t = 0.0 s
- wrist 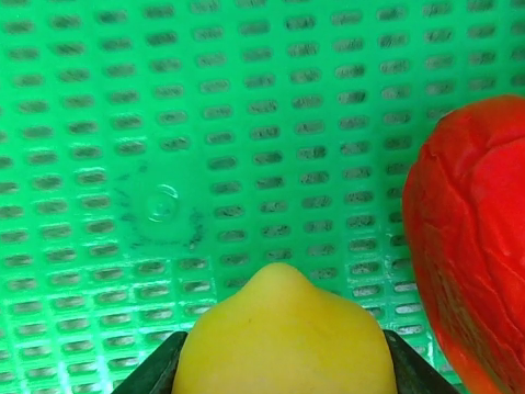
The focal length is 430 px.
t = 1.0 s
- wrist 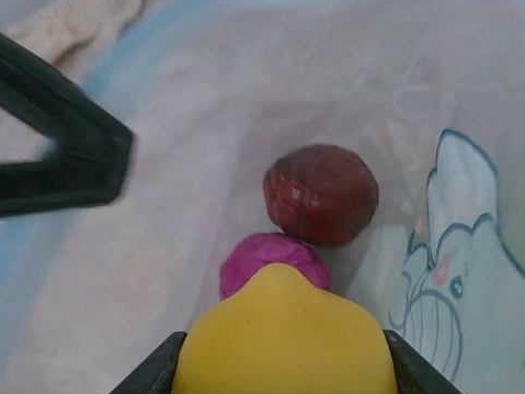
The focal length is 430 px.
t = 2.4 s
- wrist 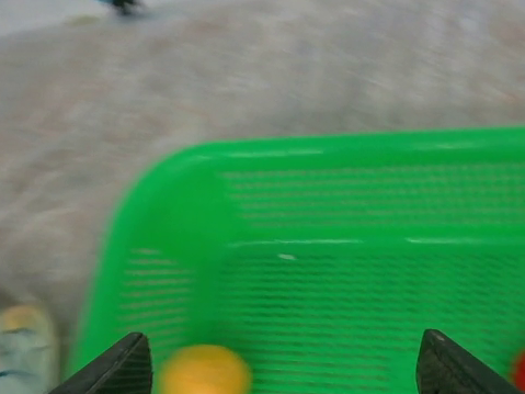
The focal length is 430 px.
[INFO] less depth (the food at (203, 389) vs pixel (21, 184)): The food at (203, 389).
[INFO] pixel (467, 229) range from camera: 12.1 inches.
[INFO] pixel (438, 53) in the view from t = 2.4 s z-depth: 15.7 inches.
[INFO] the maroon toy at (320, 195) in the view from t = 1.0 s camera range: 11.3 inches.
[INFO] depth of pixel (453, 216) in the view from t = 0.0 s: 3.3 inches.
